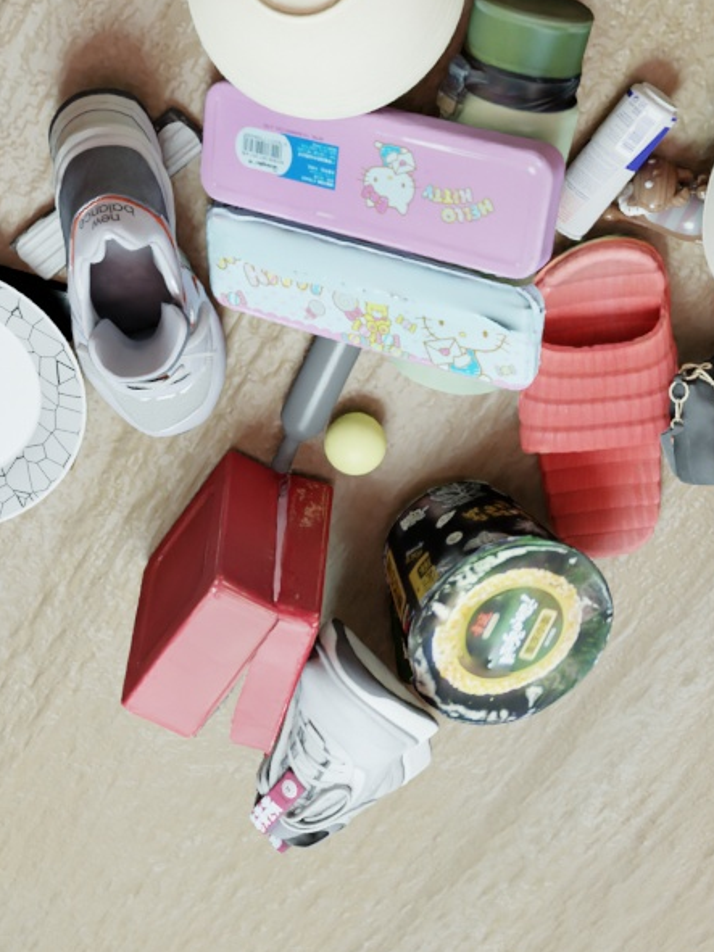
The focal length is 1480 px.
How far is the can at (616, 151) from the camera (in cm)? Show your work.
Edges: (663, 93), (556, 231)
Physical span across the view ≈ 10.2 cm
Apparent span = √((663 − 556)² + (231 − 93)²) = 175 px
Distance from the camera = focal length × physical span / apparent span = 1480 × 10.2 / 175 = 86.3 cm
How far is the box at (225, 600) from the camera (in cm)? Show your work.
Edges: (275, 470), (185, 737)
Physical span across the view ≈ 18.1 cm
Apparent span = √((275 − 185)² + (737 − 470)²) = 282 px
Distance from the camera = focal length × physical span / apparent span = 1480 × 18.1 / 282 = 95.0 cm
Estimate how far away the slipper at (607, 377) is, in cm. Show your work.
Edges: (615, 237), (578, 550)
Physical span across the view ≈ 20.0 cm
Apparent span = √((615 − 578)² + (550 − 237)²) = 315 px
Distance from the camera = focal length × physical span / apparent span = 1480 × 20.0 / 315 = 94.0 cm
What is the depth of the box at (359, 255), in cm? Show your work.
Edges: (204, 189), (552, 253)
Physical span across the view ≈ 19.9 cm
Apparent span = √((552 − 204)² + (253 − 189)²) = 354 px
Distance from the camera = focal length × physical span / apparent span = 1480 × 19.9 / 354 = 83.2 cm
